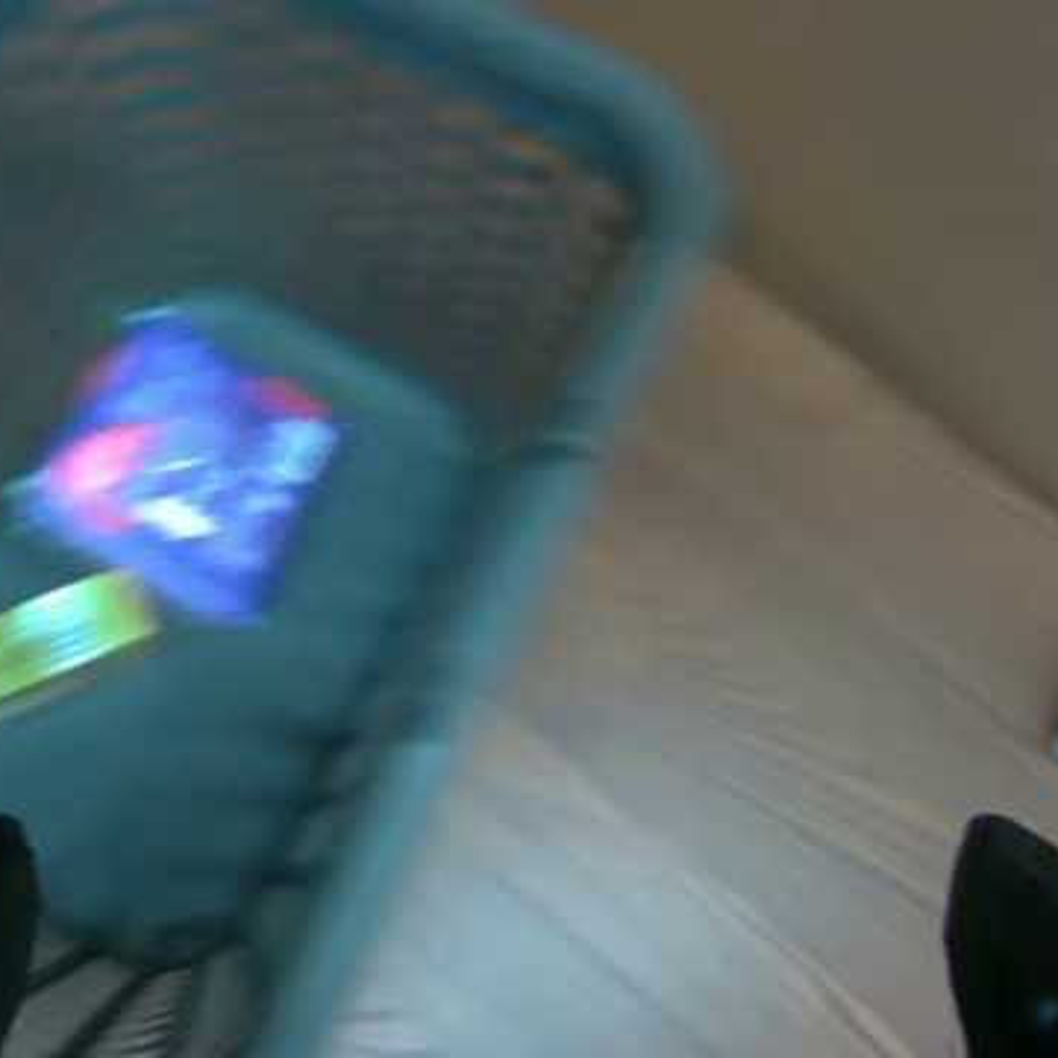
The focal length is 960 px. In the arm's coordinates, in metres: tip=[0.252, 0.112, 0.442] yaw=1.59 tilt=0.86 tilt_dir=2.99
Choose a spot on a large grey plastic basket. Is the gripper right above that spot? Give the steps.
Large grey plastic basket: pixel (39, 163)
Where the gripper would land: (341, 897)
Gap right in the image: about -0.150 m
Gap up in the image: about 0.311 m
Image right, in the arm's axes = (cos(yaw), sin(yaw)) = (cos(1.59), sin(1.59)) = (-0.019, 1.000)
Image up, in the arm's axes = (-sin(yaw), cos(yaw)) = (-1.000, -0.019)
Move = gap right * image right + gap up * image up = -0.150 * (-0.019, 1.000) + 0.311 * (-1.000, -0.019) = (-0.308, -0.156) m
Target = tip + move = (0.252, 0.112) + (-0.308, -0.156) = (-0.056, -0.044) m
Distance to move = sqrt((-0.308)^2 + (-0.156)^2) = 0.345 m
Lined up (within 0.02 m)? 0.345 >= 0.02, so no
